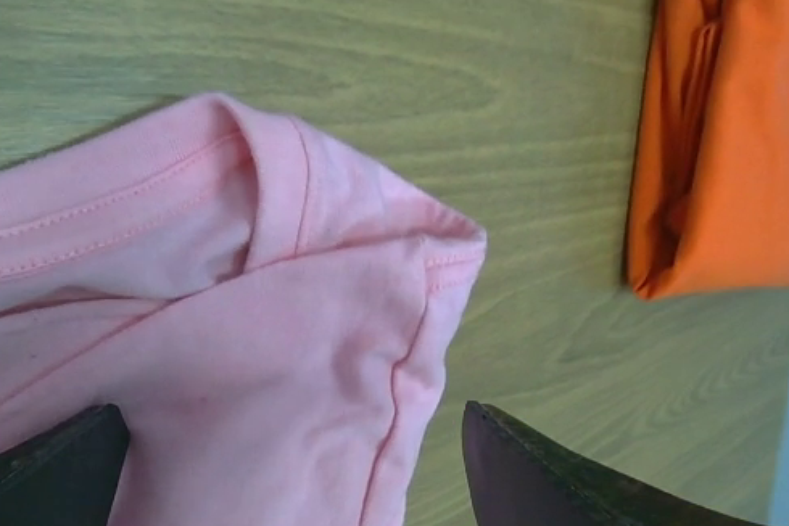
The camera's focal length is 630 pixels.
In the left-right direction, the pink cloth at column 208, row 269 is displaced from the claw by 0.020m to the left.
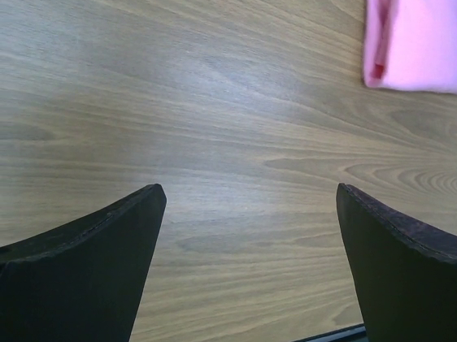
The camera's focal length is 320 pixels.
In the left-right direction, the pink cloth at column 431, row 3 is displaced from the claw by 0.171m to the right.
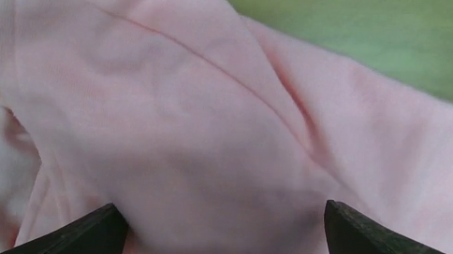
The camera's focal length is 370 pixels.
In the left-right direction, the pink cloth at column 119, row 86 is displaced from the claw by 0.037m to the left.
